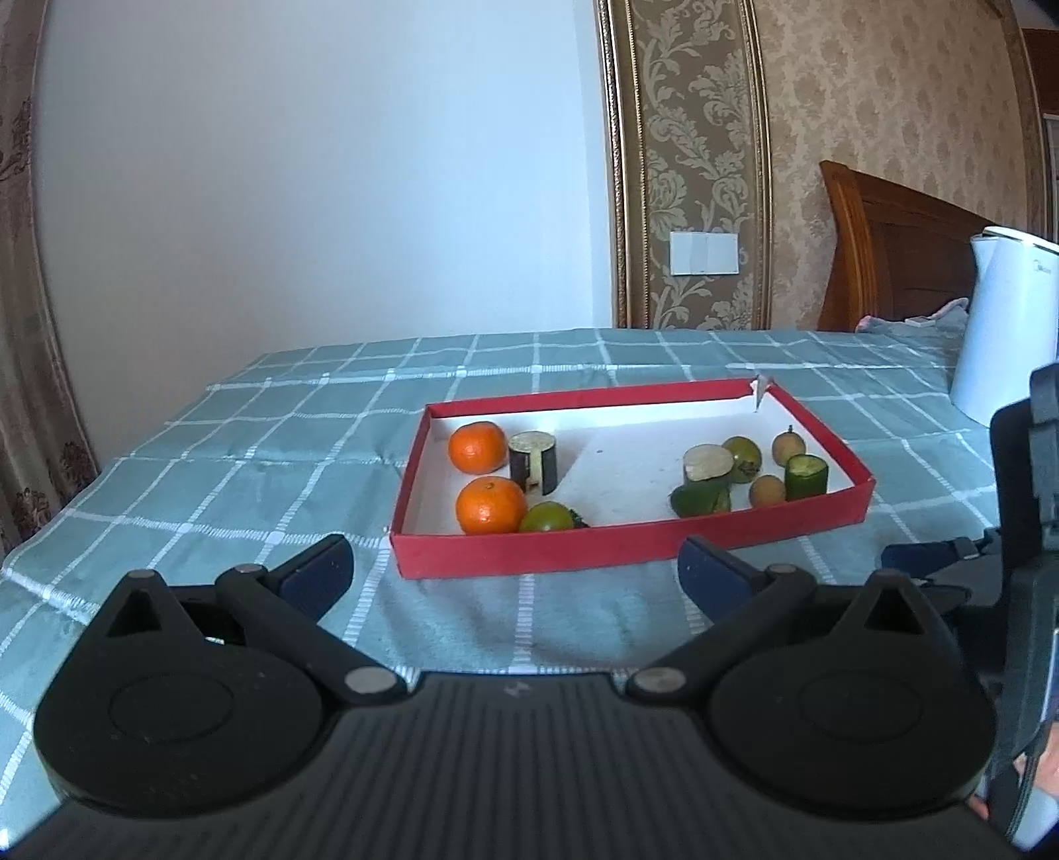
Query: If someone who confuses left with right were asked to point at the object on the right here, which would they point at, the cucumber stub at (807, 473) or the dark cut cylinder at (531, 452)?
Result: The dark cut cylinder.
Query: To retreat from the cucumber stub at (807, 473), should a gripper at the image's centre head left or right in the picture?
Result: Left.
